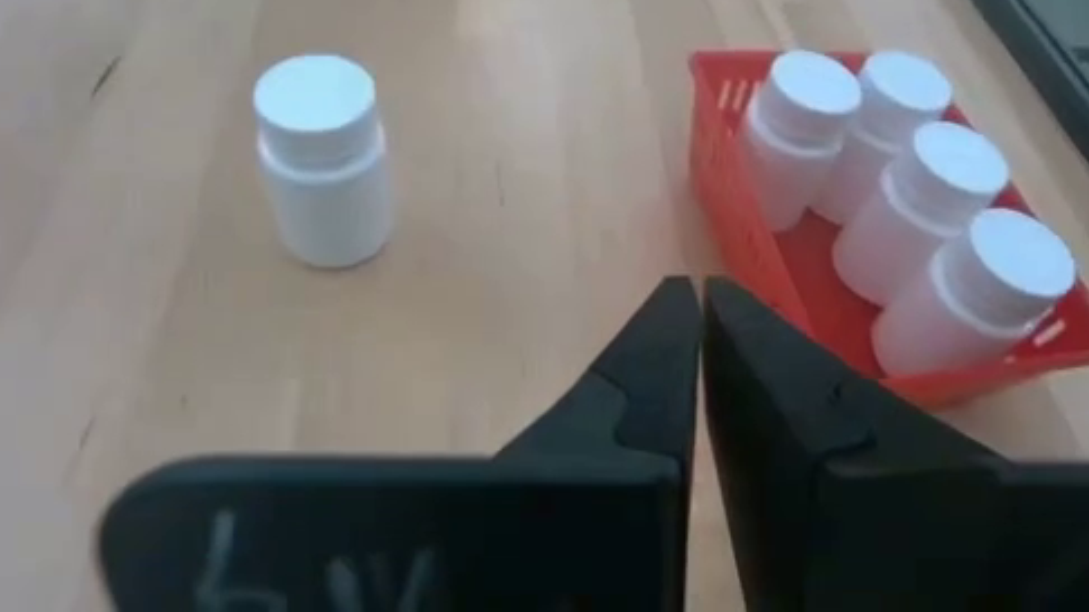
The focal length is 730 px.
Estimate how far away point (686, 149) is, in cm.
34.3
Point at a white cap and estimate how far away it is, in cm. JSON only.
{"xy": [317, 86], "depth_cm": 22.8}
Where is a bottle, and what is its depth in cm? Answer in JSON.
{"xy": [321, 131], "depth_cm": 21.8}
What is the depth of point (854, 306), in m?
0.298
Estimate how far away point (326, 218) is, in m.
0.245
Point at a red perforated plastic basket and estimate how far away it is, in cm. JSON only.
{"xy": [778, 263], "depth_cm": 23.6}
